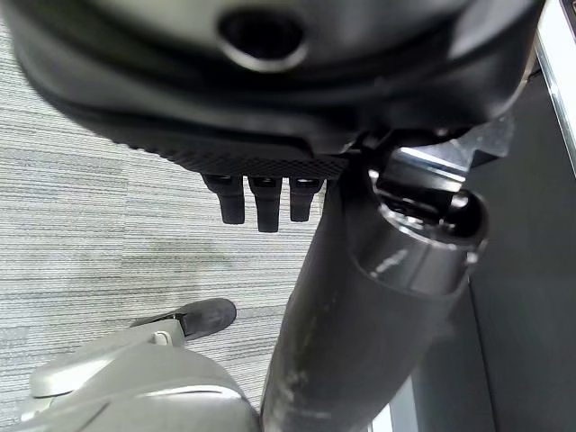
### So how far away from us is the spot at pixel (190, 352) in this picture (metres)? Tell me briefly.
The spot at pixel (190, 352) appears at a camera distance of 0.193 metres.

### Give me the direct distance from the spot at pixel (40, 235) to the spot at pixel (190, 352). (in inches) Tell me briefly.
The spot at pixel (40, 235) and the spot at pixel (190, 352) are 20.1 inches apart.

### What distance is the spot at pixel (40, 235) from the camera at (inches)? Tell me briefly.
The spot at pixel (40, 235) has a depth from the camera of 19.8 inches.

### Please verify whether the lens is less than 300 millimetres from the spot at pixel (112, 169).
no

